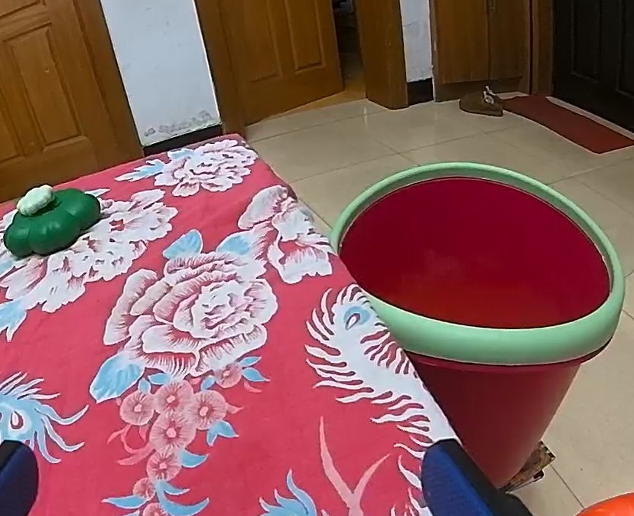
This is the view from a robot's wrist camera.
Where along the depth axis is the point at x=336, y=54, counting from the camera? Answer: About 251.4 centimetres.
camera to the point at x=427, y=73 distance pls Answer: About 231.9 centimetres.
What is the distance between the camera and the point at x=319, y=113? Answer: About 232.2 centimetres.
which one is more distant the point at x=112, y=377 or the point at x=382, y=452 Answer: The point at x=112, y=377.
